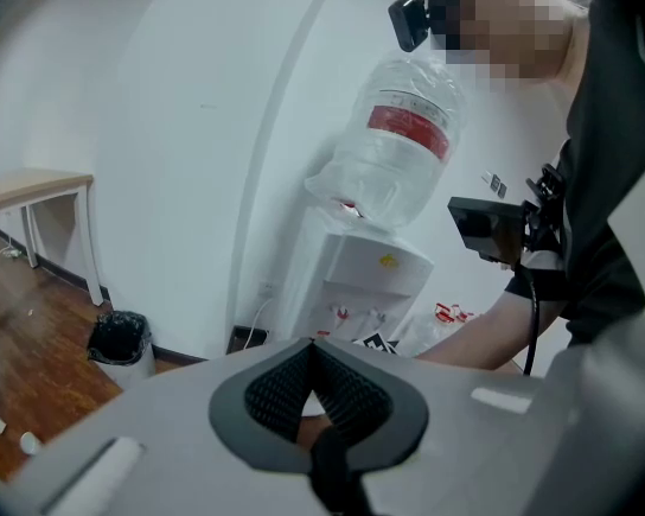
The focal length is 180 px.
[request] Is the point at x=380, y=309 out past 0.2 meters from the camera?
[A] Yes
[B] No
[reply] A
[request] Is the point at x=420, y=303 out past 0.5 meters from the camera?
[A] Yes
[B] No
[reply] A
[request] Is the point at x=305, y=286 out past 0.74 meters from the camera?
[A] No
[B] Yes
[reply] A
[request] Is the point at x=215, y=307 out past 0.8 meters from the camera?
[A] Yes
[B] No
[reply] B
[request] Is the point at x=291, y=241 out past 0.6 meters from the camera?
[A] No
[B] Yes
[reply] B
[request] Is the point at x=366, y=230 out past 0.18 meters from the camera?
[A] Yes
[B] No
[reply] A
